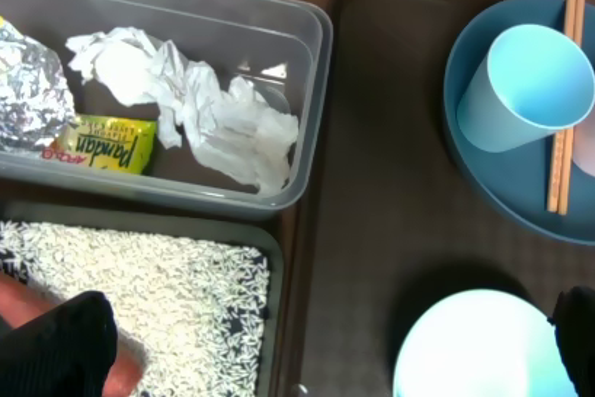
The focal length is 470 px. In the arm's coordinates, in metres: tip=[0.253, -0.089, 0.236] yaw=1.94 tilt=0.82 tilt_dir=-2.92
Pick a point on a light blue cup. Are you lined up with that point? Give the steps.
Light blue cup: at (527, 101)
Spot straight below the gripper: (273, 318)
Gap right in the picture: about 0.186 m
Gap up in the picture: about 0.160 m
Picture right, in the arm's axes = (cos(yaw), sin(yaw)) = (cos(1.94), sin(1.94)) = (-0.361, 0.933)
Picture up, in the arm's axes = (-sin(yaw), cos(yaw)) = (-0.933, -0.361)
Move = gap right * picture right + gap up * picture up = 0.186 * (-0.361, 0.933) + 0.160 * (-0.933, -0.361) = (-0.216, 0.116) m
Goal = tip + move = (0.253, -0.089) + (-0.216, 0.116) = (0.037, 0.027) m
Distance to move = sqrt((-0.216)^2 + 0.116^2) = 0.245 m
Lined up (within 0.02 m)? 0.245 >= 0.02, so no
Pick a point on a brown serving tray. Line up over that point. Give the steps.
Brown serving tray: at (405, 242)
Spot straight below the gripper: (273, 318)
Gap right in the picture: about 0.095 m
Gap up in the picture: about 0.054 m
Picture right, in the arm's axes = (cos(yaw), sin(yaw)) = (cos(1.94), sin(1.94)) = (-0.361, 0.933)
Picture up, in the arm's axes = (-sin(yaw), cos(yaw)) = (-0.933, -0.361)
Move = gap right * picture right + gap up * picture up = 0.095 * (-0.361, 0.933) + 0.054 * (-0.933, -0.361) = (-0.085, 0.069) m
Goal = tip + move = (0.253, -0.089) + (-0.085, 0.069) = (0.168, -0.020) m
Distance to move = sqrt((-0.085)^2 + 0.069^2) = 0.109 m
Already lined up (within 0.02 m)? 0.109 >= 0.02, so no
